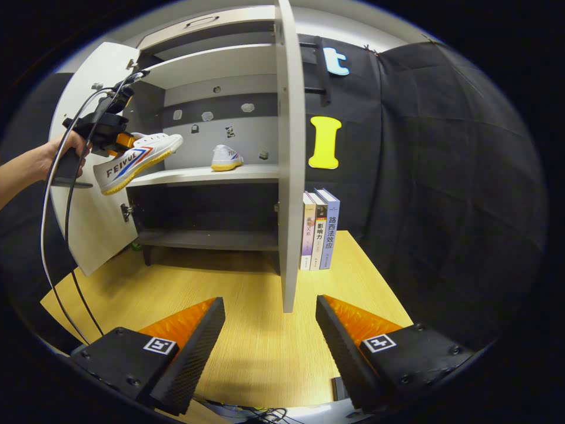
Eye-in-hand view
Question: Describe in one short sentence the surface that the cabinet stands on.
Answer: The cabinet stands on a light, wood-grain surface.

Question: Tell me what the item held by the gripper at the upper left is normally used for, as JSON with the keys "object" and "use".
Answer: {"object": "shoe", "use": "worn on the foot for walking or sports"}

Question: What's the distance from my viewpoint to the wooden table seen at x=255, y=341? Reply in plain English.
Answer: From the lens, the wooden table seen at x=255, y=341 is about 301 millimeters away.

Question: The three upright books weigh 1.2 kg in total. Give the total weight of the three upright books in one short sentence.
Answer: The three upright books weigh 1.2 kg in total.

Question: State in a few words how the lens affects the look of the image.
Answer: Wide fisheye distortion with dark, rounded edges.

Question: What distance separates the point at x=354, y=254 from the wooden table seen at x=255, y=341? Reply in plain English.
Answer: The estimated distance from the wooden table seen at x=255, y=341 to the point at x=354, y=254 is 481 millimeters.

